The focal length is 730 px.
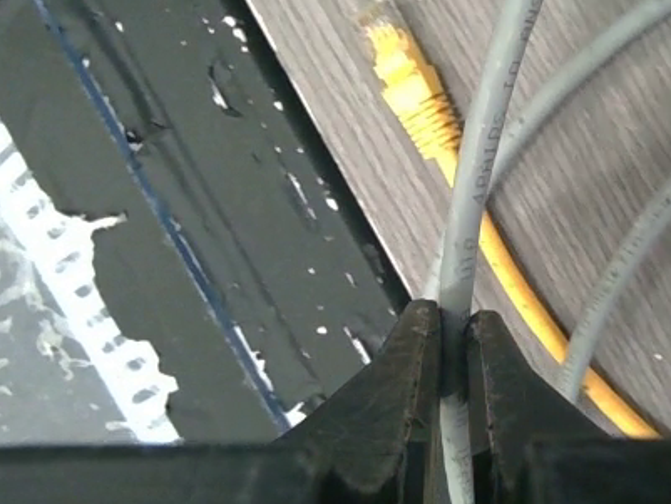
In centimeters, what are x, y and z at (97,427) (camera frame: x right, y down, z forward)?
(-8.8, 6.6, 29.6)

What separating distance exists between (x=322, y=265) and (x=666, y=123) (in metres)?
0.111

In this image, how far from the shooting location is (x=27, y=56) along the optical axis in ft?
0.864

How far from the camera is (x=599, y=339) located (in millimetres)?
187

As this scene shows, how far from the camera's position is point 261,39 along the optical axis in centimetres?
22.2

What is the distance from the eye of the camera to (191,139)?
0.240 meters

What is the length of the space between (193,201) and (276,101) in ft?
0.157

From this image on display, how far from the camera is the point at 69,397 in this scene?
0.299m

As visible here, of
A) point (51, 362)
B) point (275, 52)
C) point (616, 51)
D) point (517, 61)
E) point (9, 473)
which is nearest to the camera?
point (9, 473)

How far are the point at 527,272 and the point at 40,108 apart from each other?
0.176 m

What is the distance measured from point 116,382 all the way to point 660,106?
21.4 cm

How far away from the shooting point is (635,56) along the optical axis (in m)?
0.165

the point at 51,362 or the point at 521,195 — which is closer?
the point at 521,195

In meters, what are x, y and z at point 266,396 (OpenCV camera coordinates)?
(-0.021, 0.048, 0.251)

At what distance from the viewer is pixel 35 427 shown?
0.314 m

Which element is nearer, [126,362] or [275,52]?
[275,52]

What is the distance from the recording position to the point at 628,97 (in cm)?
16.8

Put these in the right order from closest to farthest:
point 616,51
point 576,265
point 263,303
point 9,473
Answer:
point 9,473 → point 616,51 → point 576,265 → point 263,303

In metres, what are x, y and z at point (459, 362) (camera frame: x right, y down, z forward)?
(0.018, 0.016, 0.105)

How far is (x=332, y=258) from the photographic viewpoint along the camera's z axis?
22.5 centimetres

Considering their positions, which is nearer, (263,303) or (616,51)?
(616,51)

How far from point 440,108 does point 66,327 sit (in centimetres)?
17.5

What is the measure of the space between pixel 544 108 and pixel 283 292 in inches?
4.08
